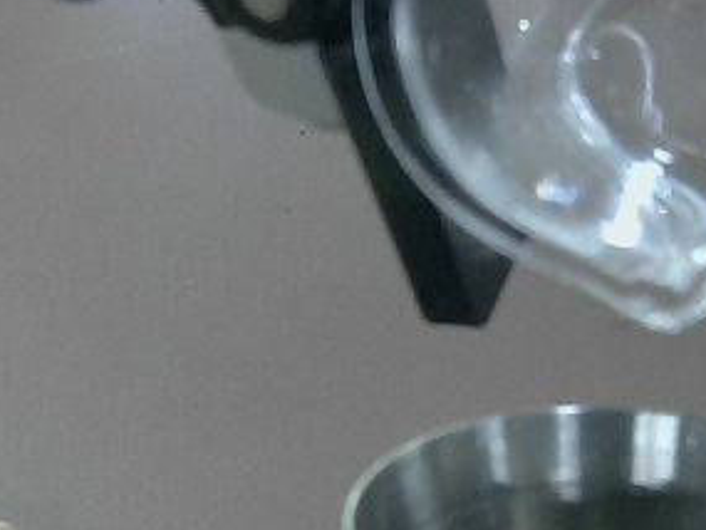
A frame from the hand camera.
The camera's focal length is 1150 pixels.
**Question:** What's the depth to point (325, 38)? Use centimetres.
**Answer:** 10.8 centimetres

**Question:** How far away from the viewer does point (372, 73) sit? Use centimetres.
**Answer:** 11.1 centimetres

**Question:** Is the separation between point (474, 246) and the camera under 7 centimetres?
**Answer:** No

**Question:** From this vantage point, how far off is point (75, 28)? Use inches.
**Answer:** 25.2 inches

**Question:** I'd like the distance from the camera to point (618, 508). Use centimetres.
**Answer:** 12.0 centimetres

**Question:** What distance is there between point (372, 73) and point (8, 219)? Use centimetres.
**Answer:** 42.8 centimetres

